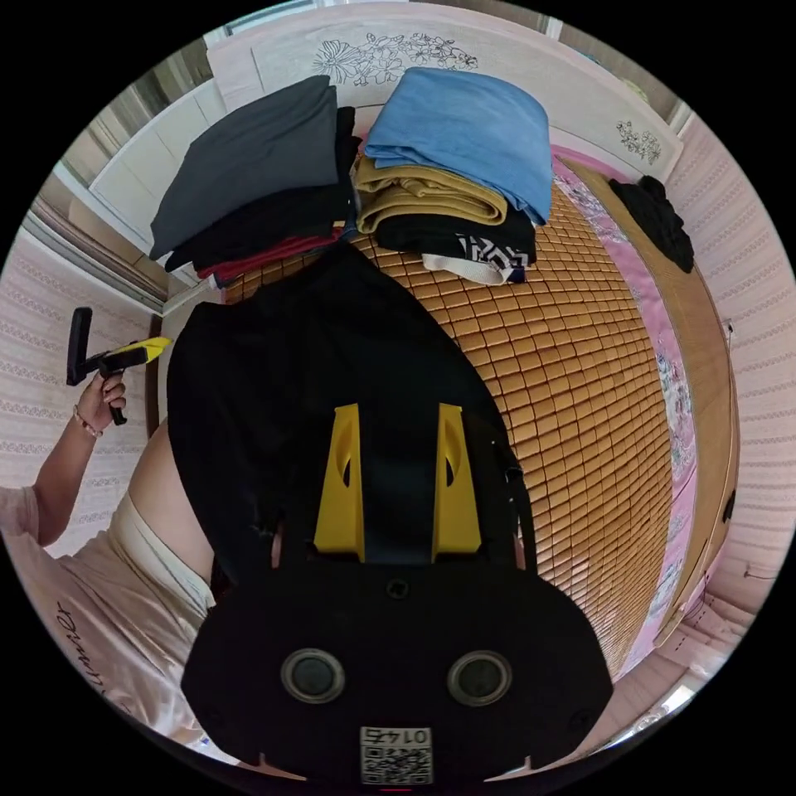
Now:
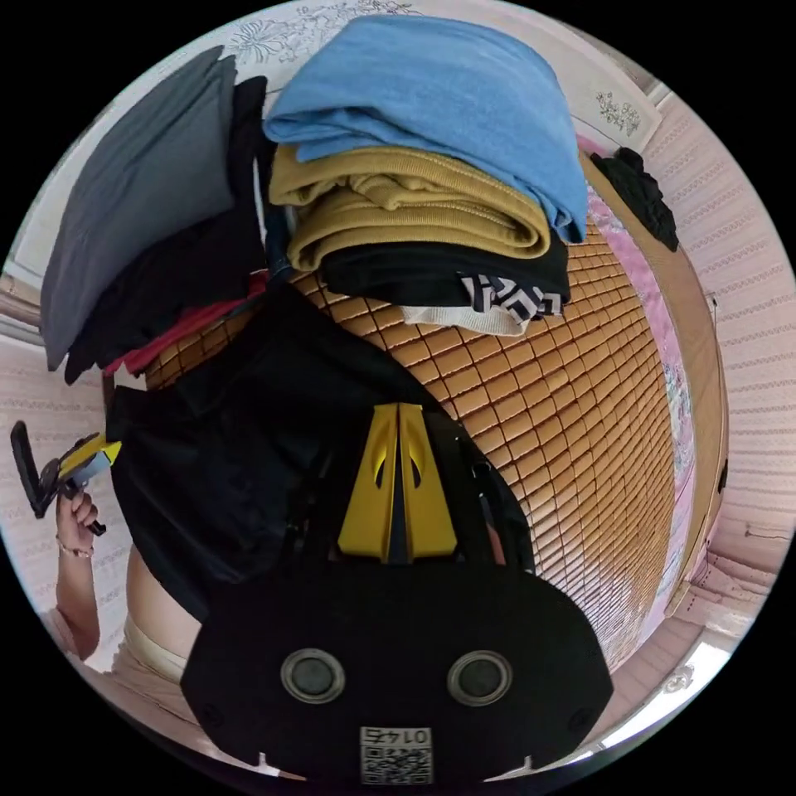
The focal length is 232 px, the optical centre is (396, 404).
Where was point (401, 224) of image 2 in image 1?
[424, 204]
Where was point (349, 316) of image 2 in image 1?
[388, 264]
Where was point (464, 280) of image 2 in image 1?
[460, 239]
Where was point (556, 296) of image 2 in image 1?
[525, 255]
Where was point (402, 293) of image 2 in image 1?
[423, 246]
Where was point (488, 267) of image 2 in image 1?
[475, 232]
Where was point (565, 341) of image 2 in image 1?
[547, 303]
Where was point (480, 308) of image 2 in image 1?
[470, 258]
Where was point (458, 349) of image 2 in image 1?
[459, 293]
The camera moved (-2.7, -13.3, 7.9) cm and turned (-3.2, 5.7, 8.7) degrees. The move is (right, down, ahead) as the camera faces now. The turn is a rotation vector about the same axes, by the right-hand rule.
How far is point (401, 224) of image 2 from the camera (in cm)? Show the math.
Same point in image 1: (424, 204)
Lens distortion: too large to triangulate
Estimated depth ≈ 11.7 cm
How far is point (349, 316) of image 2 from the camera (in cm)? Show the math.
Same point in image 1: (388, 264)
Lens distortion: too large to triangulate
Estimated depth ≈ 21.6 cm
